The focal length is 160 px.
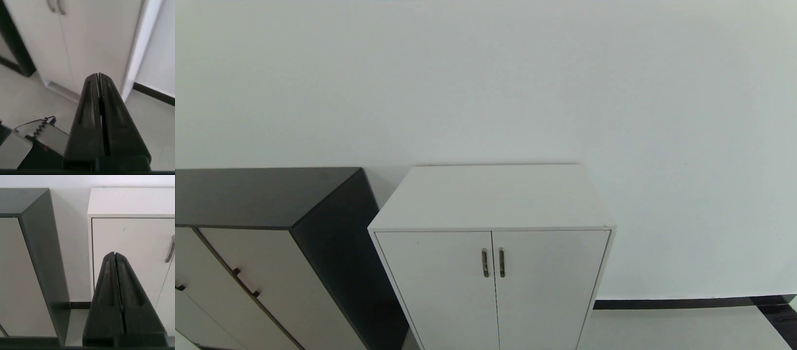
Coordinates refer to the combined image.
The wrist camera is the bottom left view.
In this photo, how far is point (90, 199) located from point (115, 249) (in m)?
0.17

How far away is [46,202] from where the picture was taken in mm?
571

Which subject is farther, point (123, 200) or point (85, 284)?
point (85, 284)

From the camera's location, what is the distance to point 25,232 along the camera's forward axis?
0.43m

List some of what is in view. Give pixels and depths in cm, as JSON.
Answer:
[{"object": "cabinet", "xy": [166, 267], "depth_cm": 47.4}]

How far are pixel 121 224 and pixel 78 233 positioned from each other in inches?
13.48

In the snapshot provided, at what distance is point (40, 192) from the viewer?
1.819 ft

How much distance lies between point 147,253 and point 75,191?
363mm

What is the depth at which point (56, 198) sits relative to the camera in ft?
2.07

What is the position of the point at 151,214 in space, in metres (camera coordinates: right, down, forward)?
(0.158, -0.119, 0.378)

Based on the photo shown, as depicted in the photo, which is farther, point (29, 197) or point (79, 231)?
point (79, 231)

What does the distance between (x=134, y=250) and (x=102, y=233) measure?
0.11 m

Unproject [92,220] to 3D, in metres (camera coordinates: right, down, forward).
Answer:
(0.014, -0.104, 0.395)

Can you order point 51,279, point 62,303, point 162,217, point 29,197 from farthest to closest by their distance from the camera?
point 62,303 → point 51,279 → point 29,197 → point 162,217

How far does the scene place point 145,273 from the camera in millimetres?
493

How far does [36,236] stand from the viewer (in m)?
0.49

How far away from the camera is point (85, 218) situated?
2.199ft

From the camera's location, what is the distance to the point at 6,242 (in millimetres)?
449
